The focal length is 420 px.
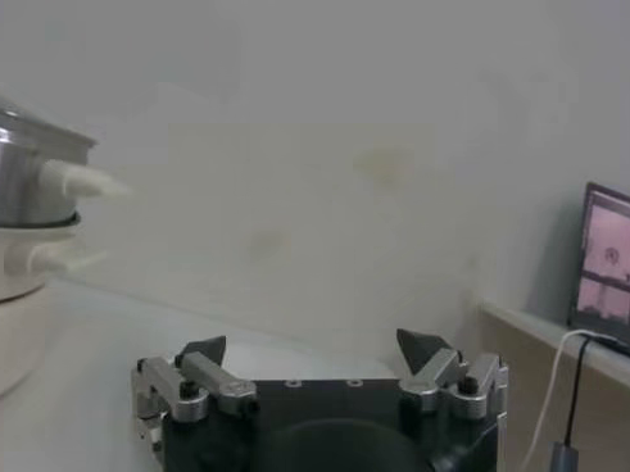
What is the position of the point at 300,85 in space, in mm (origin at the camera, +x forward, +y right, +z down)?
(689, -24, -244)

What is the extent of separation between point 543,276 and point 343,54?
0.550 metres

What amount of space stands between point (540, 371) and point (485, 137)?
419 mm

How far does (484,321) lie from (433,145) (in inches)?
13.32

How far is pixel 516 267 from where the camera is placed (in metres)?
0.802

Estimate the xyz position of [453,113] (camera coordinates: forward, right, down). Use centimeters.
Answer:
(74.8, 23.9, -21.2)

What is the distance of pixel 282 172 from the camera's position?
69.7cm

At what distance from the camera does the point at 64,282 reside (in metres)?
0.621

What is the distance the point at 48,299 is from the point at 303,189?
0.432 m

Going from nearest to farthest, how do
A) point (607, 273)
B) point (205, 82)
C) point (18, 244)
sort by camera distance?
1. point (18, 244)
2. point (205, 82)
3. point (607, 273)

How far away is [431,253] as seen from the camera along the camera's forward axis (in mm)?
765

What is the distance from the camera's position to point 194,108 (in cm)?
65.9

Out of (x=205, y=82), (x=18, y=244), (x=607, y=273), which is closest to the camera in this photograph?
(x=18, y=244)

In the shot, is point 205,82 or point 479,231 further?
point 479,231

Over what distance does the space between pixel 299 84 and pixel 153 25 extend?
0.240 metres

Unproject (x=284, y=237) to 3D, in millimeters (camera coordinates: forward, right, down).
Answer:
(707, -52, 3)

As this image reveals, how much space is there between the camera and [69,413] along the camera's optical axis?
33.7cm

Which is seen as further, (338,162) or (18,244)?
(338,162)

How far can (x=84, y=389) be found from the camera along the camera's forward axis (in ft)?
1.232

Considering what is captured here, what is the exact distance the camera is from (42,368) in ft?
1.266

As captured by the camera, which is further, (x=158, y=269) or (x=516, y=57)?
(x=516, y=57)

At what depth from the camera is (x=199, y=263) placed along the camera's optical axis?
682mm

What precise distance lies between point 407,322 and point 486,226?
0.743ft
